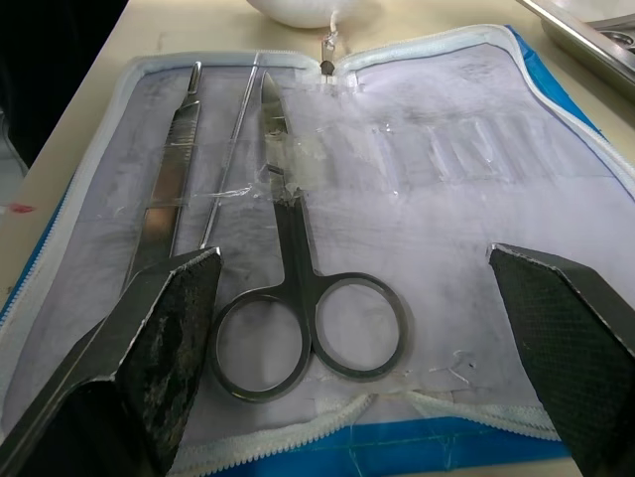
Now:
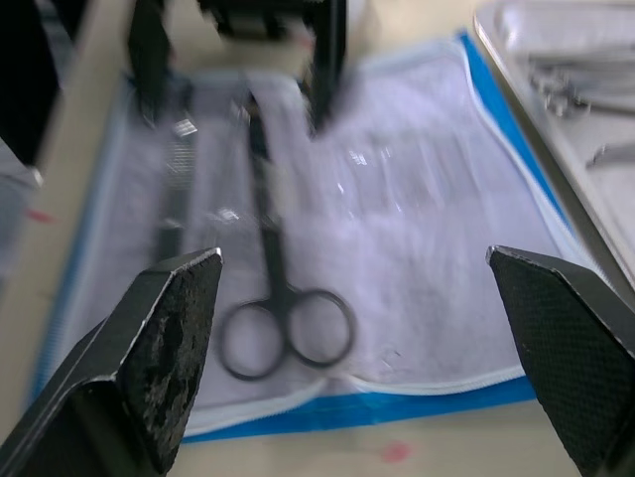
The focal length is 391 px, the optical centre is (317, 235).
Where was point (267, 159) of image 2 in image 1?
[284, 133]
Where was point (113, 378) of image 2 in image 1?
on the gripper
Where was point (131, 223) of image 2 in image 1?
[117, 204]
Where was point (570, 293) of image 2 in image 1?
on the gripper
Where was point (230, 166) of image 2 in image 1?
[240, 142]
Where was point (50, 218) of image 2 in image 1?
[26, 206]
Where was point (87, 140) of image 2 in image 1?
[83, 130]
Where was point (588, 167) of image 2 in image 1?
out of view
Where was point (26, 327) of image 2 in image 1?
out of view
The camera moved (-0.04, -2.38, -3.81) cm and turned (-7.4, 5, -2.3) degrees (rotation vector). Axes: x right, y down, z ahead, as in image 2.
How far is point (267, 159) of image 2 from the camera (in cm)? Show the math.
Match in image 1: (284, 133)
Lens distortion: small
Without the rotation = (284, 133) rotated by (7.4, -5, 2.3) degrees = (252, 73)
Shift in y = 73 - 159 = -86 px
Pixels from centre = 73 - 235 = -162 px
Depth = (focal length * move down - pixels from centre * move ahead) / shift = (391 * (-2.38) - (-162) * (-3.81)) / (-86) = (-930.58 - 617.22) / (-86) = -1547.8 / (-86) = 18.0 cm
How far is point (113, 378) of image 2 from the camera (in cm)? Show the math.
Match in image 1: it moves with the camera, so can't triangulate
Depth ~ 5.3 cm
